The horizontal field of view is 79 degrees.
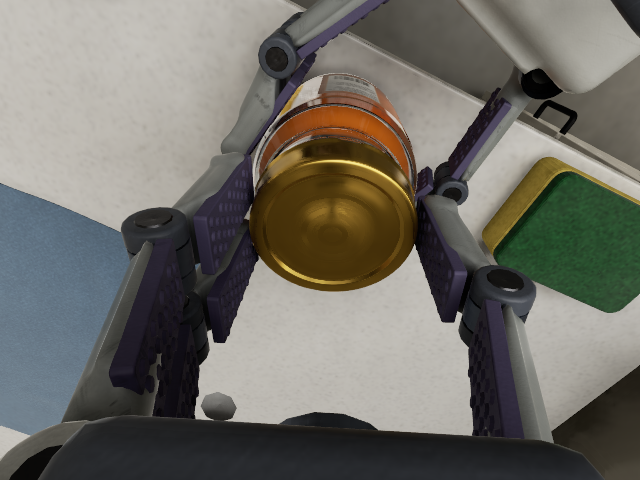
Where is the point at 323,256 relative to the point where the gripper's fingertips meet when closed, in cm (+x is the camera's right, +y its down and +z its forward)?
(-0.3, 0.8, 1.2)

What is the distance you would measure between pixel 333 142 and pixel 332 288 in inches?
2.27

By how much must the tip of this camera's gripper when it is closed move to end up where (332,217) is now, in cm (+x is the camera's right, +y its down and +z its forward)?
(0.0, -0.6, -0.1)

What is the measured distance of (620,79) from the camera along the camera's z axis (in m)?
1.026

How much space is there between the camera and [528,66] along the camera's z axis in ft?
0.430

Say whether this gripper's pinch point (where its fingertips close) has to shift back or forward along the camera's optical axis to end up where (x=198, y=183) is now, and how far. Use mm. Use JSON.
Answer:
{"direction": "back", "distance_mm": 19}

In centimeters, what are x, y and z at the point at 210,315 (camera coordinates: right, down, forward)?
(-3.2, 2.2, 11.3)

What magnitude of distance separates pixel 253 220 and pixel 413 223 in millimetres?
55

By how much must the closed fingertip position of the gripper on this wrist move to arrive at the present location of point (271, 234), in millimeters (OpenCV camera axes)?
(-22, -1, 6)

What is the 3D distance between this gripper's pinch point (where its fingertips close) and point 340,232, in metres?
0.004

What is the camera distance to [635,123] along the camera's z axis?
1.080 meters

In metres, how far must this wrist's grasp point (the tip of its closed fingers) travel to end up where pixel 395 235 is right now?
0.022

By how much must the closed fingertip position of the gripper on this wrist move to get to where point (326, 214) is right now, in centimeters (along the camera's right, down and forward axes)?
(-0.2, -0.7, -0.1)

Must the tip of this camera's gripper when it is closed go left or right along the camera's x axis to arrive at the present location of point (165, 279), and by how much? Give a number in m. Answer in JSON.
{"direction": "left", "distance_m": 0.036}

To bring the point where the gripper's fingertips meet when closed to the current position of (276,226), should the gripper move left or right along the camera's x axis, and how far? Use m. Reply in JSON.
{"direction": "left", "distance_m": 0.020}

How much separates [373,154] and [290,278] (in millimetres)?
57

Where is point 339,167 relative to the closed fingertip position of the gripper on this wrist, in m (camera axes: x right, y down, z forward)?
(0.001, -0.021, -0.014)

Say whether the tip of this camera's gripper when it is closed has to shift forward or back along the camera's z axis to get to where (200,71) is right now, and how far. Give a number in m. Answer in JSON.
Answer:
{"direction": "forward", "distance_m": 0.083}

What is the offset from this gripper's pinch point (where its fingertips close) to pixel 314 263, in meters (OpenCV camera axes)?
(-0.007, 0.010, 0.014)

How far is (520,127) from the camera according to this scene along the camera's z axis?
22.2 cm
